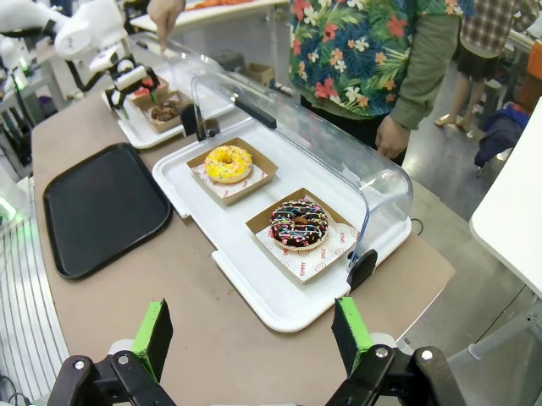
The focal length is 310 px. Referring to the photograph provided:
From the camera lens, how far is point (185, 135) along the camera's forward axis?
70.3cm

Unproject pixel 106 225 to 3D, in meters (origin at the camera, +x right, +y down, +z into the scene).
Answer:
(-0.322, 0.032, 0.539)

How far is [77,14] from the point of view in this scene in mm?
497

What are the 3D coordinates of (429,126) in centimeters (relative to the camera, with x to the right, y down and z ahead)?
(115.0, -60.1, 197.6)

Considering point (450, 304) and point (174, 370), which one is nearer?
point (174, 370)

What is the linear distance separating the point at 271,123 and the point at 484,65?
6.183 feet

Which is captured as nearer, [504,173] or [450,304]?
[504,173]

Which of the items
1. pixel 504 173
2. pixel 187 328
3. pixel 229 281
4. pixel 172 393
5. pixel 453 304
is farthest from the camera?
pixel 453 304

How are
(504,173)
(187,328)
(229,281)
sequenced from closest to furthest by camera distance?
(187,328) < (229,281) < (504,173)

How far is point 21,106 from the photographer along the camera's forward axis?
1.88 meters

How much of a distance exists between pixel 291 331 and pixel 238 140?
408mm

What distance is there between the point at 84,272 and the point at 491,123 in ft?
6.55

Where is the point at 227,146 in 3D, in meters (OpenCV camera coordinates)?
(-0.088, -0.124, 0.600)

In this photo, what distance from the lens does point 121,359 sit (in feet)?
0.27

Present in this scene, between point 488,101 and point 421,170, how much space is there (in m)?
0.78

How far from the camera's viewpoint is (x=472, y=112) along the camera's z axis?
5.818ft

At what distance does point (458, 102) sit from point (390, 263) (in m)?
1.97

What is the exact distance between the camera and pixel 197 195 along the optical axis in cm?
56.6

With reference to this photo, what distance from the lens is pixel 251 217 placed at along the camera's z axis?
0.50 m

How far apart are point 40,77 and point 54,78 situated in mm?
155

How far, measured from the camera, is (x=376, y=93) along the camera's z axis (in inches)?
24.89

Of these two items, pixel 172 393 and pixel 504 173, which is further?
pixel 504 173

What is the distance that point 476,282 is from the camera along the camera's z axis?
114.7 centimetres
